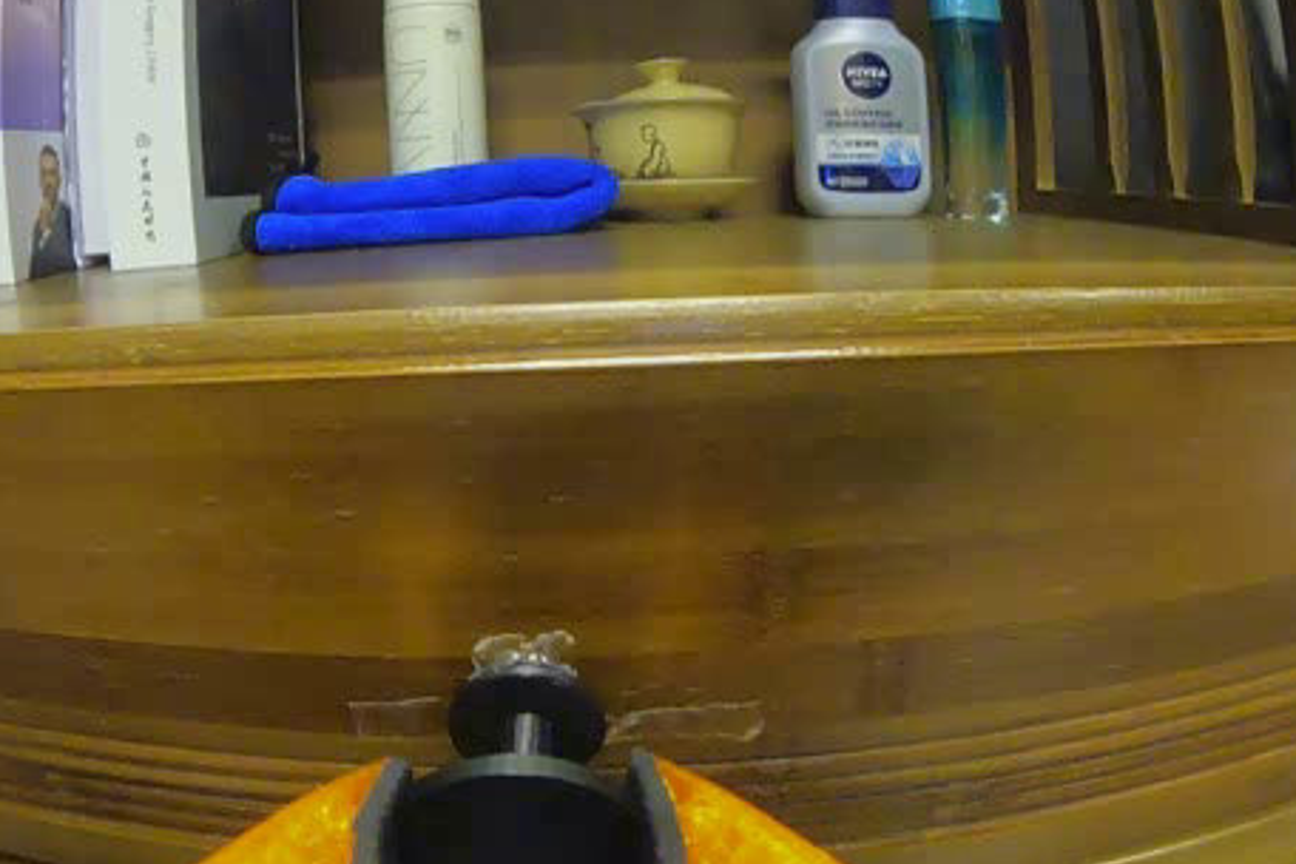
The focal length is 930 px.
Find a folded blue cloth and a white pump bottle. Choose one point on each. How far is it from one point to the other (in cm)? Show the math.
Folded blue cloth: pixel (441, 203), depth ≈ 33.6 cm
White pump bottle: pixel (436, 29), depth ≈ 36.7 cm
Offset across the image ≈ 9.9 cm
Depth offset = 36.7 - 33.6 = 3.1 cm
Distance = √(offset across the image² + depth offset²) = √(9.9² + 3.1²) = 10.4 cm
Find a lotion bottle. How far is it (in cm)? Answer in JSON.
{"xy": [859, 98], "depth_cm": 37.6}
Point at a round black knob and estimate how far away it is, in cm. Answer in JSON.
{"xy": [524, 791], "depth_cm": 12.6}
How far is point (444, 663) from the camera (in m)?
0.165
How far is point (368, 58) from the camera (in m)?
0.462
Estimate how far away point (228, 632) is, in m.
0.166
